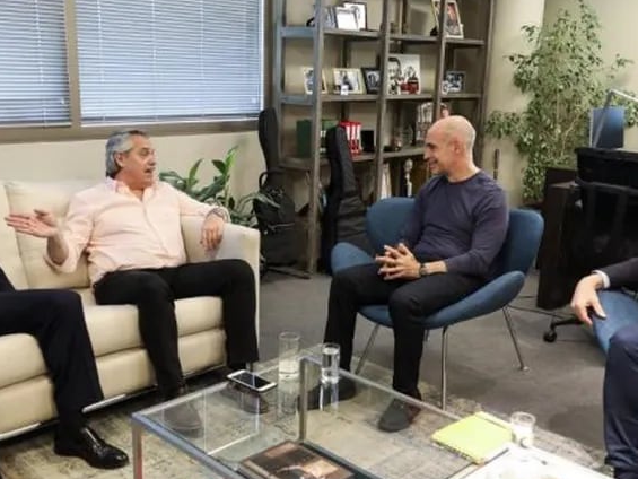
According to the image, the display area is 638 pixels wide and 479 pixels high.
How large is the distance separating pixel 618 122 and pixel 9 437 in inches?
177

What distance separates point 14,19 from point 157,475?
237 cm

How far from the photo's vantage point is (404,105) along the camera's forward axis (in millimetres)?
5494

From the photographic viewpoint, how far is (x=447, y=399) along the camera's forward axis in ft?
9.26

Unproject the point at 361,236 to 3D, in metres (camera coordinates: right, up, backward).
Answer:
(0.28, 0.02, -4.52)

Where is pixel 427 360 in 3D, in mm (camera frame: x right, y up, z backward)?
(506, -567, -3249)

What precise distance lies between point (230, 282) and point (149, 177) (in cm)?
56

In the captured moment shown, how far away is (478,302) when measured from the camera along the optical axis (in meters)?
2.56

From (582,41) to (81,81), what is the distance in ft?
13.2

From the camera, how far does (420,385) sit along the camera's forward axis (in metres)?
2.95

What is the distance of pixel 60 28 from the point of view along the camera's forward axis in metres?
3.60

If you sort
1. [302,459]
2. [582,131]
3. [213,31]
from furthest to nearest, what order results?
[582,131], [213,31], [302,459]

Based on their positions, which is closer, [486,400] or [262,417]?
[262,417]

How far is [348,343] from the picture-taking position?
2.77 metres

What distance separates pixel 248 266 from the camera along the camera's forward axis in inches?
111

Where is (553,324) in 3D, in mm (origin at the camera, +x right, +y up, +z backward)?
(1203, -438, -3579)

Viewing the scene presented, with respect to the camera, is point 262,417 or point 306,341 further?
point 306,341

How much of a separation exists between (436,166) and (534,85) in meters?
3.24

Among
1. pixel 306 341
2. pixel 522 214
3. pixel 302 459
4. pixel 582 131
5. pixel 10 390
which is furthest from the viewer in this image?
pixel 582 131

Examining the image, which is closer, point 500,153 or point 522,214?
point 522,214

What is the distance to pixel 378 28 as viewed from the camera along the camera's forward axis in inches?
199

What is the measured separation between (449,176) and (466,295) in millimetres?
493

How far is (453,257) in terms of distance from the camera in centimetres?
276
